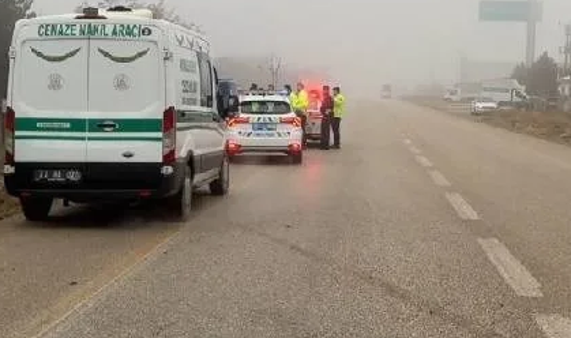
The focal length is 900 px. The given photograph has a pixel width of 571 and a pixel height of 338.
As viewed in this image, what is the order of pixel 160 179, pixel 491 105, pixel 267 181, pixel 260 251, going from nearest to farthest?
pixel 260 251 < pixel 160 179 < pixel 267 181 < pixel 491 105

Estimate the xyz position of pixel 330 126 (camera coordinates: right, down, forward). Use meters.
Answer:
(1.31, -1.26, 26.48)

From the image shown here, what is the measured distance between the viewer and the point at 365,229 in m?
10.7

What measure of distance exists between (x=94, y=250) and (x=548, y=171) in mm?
12963

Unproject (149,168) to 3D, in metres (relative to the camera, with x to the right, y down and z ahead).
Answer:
(-1.62, -0.01, 10.70)

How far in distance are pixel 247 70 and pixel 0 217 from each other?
67516 millimetres

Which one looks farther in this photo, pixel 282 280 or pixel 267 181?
pixel 267 181

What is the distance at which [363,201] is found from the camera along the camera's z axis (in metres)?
13.6

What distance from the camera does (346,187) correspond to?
51.5ft

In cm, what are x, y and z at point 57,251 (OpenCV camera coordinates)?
(-231, 84, 908)

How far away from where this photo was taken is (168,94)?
10.8 meters

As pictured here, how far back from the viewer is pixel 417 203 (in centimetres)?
1332

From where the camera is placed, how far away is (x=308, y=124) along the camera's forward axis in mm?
26948

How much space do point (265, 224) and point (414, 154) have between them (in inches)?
543

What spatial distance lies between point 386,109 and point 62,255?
70.2m

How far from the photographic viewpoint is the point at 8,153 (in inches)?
422

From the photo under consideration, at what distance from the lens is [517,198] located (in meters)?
14.1

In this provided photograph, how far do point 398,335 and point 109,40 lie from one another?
6.20 meters

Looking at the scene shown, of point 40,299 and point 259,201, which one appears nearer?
point 40,299

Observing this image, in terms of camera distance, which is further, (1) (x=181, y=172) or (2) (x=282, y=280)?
(1) (x=181, y=172)

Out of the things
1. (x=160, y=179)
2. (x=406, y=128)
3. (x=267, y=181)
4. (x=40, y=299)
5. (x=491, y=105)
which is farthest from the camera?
(x=491, y=105)

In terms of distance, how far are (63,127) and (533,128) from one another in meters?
34.8

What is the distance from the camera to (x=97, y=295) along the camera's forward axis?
700 centimetres
